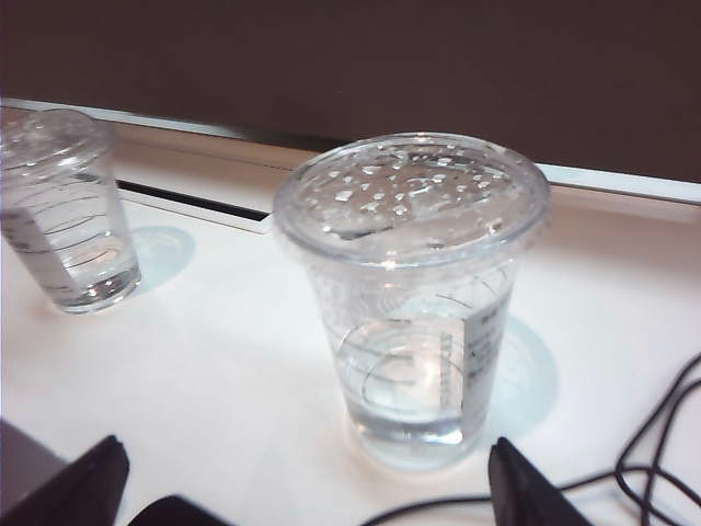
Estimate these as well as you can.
From the fingertips, the distance to the cup near [64, 224] comes to 26.8 centimetres.
